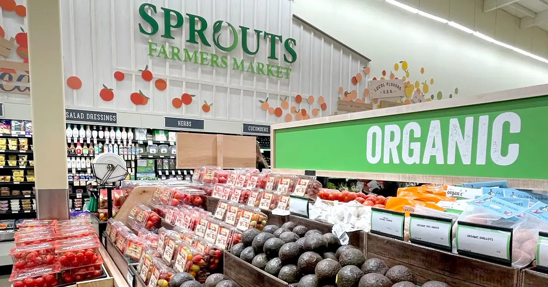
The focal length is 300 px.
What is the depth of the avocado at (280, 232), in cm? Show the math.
Endpoints: (274, 235), (287, 228)
Physical span ≈ 7.0 cm
Span in pixels = √((287 − 274)² + (235 − 228)²) = 15 px
Depth = focal length × physical span / span in pixels = 300 × 7.0 / 15 = 140.0 cm
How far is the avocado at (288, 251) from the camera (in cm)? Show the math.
Endpoints: (278, 252), (301, 252)
Physical span ≈ 8.8 cm
Span in pixels = 301 − 278 = 23 px
Depth = focal length × physical span / span in pixels = 300 × 8.8 / 23 = 114.8 cm
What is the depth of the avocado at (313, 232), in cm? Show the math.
Endpoints: (304, 235), (322, 233)
Physical span ≈ 7.9 cm
Span in pixels = √((322 − 304)² + (235 − 233)²) = 18 px
Depth = focal length × physical span / span in pixels = 300 × 7.9 / 18 = 131.7 cm
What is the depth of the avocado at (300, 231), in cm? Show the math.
Endpoints: (294, 227), (304, 235)
Physical span ≈ 6.0 cm
Span in pixels = √((304 − 294)² + (235 − 227)²) = 13 px
Depth = focal length × physical span / span in pixels = 300 × 6.0 / 13 = 138.5 cm
